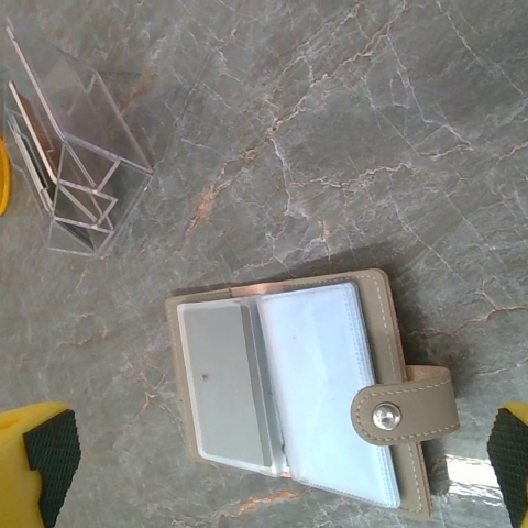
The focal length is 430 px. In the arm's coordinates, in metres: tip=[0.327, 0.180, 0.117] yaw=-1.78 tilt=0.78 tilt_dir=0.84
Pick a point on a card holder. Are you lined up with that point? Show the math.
Card holder: at (415, 395)
Going straight down, the gripper lands at: (450, 331)
Error right in the picture ≈ -0.002 m
Error up in the picture ≈ -0.018 m
Picture right, in the arm's axes = (cos(yaw), sin(yaw)) = (cos(-1.78), sin(-1.78)) = (-0.208, -0.978)
Picture up, in the arm's axes = (-sin(yaw), cos(yaw)) = (0.978, -0.208)
Move = error right × picture right + error up × picture up = -0.002 × (-0.208, -0.978) + (-0.018) × (0.978, -0.208) = (-0.017, 0.006) m
Target = tip + move = (0.327, 0.180) + (-0.017, 0.006) = (0.310, 0.186) m
Length of the move = √((-0.017)² + 0.006²) = 0.018 m
Lined up (within 0.02 m)? 0.018 < 0.02, so yes
